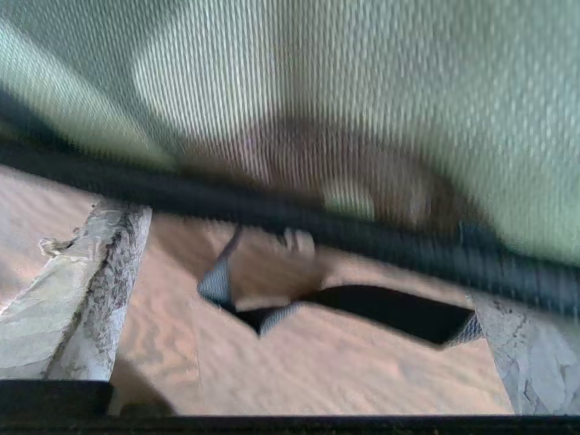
Tell me the distance from the camera to the strap at (389, 313). Roughly is fine.

24 centimetres.

Please determine how far apart the point at (196, 294) and the strap at (389, 313) are. Roughly is fine.

17 centimetres.

What is the depth value of the point at (6, 203)? Roughly is fine.

40 centimetres.

Is the point at (196, 294) nearer to the point the photo was taken from than the point at (190, 380)?

Yes.

Is the point at (295, 322) out past 50 centimetres from the camera?

No.

What's the depth of the point at (167, 350) in this frame? Roughly is fine.

37 centimetres.

Is the point at (80, 212) in excess of 70 centimetres from the lens?

No.

